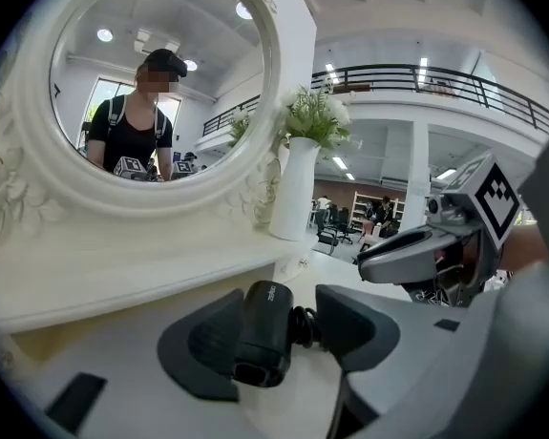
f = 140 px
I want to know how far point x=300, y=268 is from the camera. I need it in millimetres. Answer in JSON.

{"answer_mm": 337}

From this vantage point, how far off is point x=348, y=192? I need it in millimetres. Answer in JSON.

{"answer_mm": 4458}

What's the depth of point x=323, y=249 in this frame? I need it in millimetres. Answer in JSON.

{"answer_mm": 3204}

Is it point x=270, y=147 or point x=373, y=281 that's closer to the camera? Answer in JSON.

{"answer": "point x=373, y=281"}

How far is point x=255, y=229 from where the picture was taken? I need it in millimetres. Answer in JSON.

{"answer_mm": 349}

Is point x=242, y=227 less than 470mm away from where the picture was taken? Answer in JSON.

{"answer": true}

